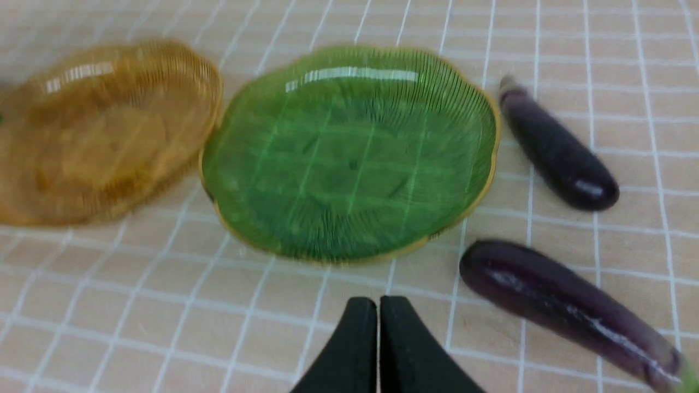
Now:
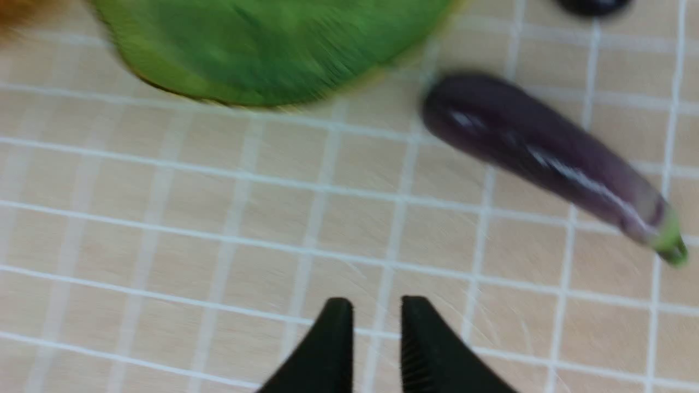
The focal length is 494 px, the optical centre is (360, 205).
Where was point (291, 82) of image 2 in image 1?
[353, 251]
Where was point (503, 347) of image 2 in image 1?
out of view
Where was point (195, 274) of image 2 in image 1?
out of view
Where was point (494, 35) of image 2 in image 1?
[515, 221]
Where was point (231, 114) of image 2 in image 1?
[302, 274]
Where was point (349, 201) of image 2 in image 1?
hidden
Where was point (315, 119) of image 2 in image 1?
[372, 280]
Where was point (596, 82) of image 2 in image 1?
[603, 259]
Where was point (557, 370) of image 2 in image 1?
out of view
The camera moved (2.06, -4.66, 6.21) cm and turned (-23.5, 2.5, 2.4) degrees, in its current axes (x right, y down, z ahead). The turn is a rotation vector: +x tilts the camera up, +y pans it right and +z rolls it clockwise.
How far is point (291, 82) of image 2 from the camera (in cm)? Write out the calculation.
Same point in image 1: (353, 251)
Lens distortion: small
Without the rotation = (353, 251) rotated by (23.5, -2.5, -2.4) degrees = (328, 43)
Disparity in y = 43 - 82 = -39 px
Pixels from centre = 43 - 205 = -162 px
Depth = (focal length * move down - pixels from centre * move ahead) / disparity = (494 * (-4.66) - (-162) * 6.21) / (-39) = (-2302.04 - (-1006.02)) / (-39) = -1296.02 / (-39) = 33.2 cm
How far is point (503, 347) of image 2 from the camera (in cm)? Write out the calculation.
Same point in image 1: out of view, so can't triangulate
Depth by eye ~ 28.7 cm
